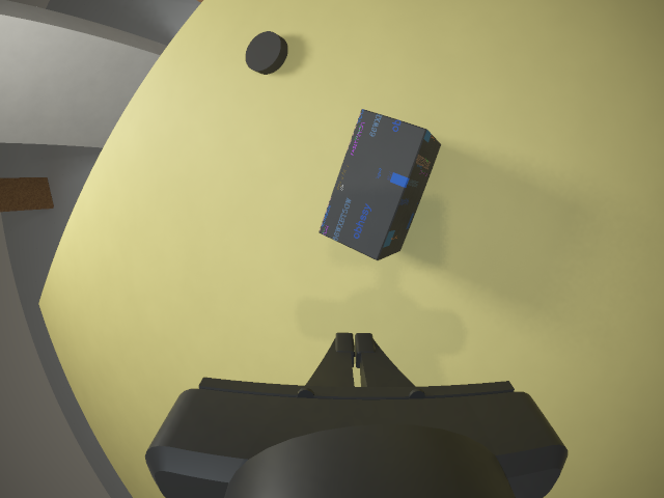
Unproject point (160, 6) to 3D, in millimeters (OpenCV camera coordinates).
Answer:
(-970, -1377, 1535)

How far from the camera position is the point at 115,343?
45.7 cm

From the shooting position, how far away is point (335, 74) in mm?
260

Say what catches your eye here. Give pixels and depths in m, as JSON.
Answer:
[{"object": "cap", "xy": [267, 53], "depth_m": 0.272}, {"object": "box", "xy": [380, 185], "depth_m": 0.201}]

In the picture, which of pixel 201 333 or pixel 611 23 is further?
pixel 201 333

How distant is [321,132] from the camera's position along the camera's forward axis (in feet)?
0.891

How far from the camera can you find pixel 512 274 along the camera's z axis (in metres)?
0.220

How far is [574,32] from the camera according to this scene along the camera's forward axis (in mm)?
176

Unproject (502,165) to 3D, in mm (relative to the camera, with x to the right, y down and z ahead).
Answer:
(114, -56, 215)

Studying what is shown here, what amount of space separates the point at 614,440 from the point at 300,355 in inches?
11.01

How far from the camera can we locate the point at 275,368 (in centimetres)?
31.8

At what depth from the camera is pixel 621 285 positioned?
0.185 m

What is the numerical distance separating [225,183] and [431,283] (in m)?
0.204

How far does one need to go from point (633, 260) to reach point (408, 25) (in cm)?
23.4

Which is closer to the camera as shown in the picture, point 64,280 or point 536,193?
point 536,193

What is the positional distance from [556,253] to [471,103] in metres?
0.117

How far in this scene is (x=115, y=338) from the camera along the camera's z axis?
45.5 centimetres

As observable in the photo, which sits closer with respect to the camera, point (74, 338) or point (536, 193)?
point (536, 193)
